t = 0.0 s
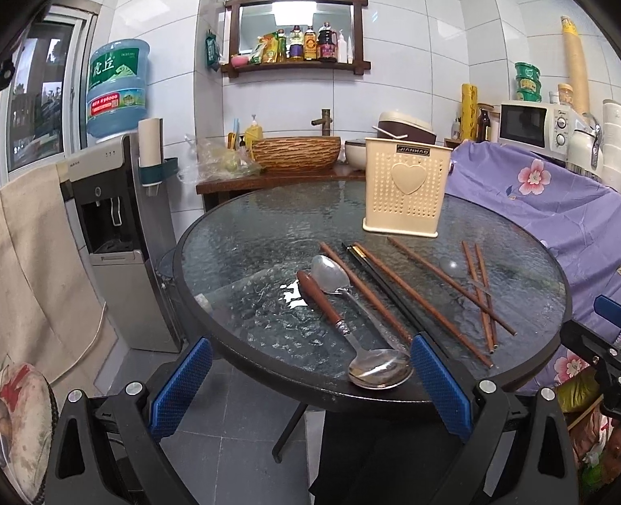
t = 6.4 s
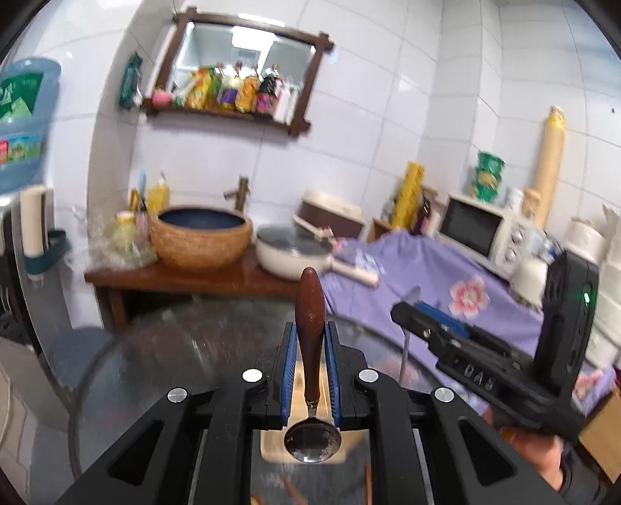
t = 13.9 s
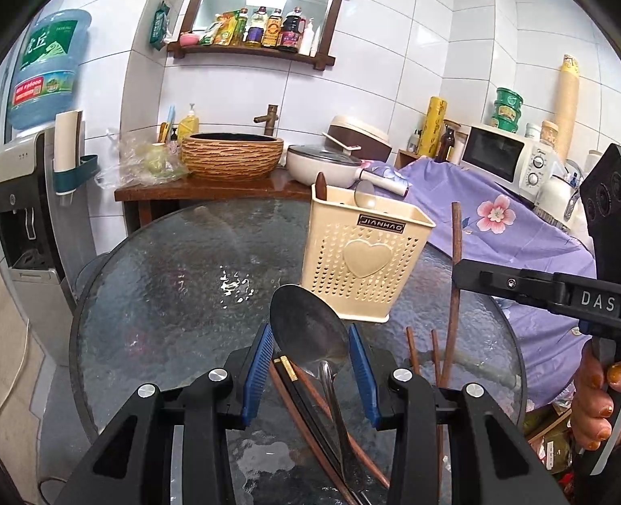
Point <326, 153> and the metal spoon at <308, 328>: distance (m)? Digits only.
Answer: 0.785
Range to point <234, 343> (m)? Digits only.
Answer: 0.262
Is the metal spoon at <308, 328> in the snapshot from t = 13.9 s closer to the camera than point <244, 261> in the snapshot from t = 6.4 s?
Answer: yes
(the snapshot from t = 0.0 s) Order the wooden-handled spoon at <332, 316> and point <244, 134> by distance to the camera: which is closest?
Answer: wooden-handled spoon at <332, 316>
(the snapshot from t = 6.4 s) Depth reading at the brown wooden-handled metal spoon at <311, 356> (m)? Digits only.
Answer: 0.113
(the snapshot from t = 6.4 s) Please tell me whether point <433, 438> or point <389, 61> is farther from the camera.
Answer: point <389, 61>
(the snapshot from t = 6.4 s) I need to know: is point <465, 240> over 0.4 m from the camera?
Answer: yes
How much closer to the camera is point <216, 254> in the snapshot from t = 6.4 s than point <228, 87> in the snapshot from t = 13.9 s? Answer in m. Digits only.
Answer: 0.175
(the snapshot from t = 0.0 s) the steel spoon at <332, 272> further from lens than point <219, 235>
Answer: no
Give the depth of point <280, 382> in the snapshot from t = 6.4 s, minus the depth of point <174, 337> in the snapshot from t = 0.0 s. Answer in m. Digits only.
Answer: -0.852
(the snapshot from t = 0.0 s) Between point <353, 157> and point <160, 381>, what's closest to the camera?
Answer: point <160, 381>
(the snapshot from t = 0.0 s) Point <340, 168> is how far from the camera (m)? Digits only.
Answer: 1.030
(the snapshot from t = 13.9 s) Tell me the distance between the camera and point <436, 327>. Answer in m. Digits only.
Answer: 0.340
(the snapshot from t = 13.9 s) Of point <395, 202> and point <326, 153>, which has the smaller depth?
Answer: point <395, 202>
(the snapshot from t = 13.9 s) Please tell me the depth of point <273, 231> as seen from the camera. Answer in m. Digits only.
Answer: 0.529
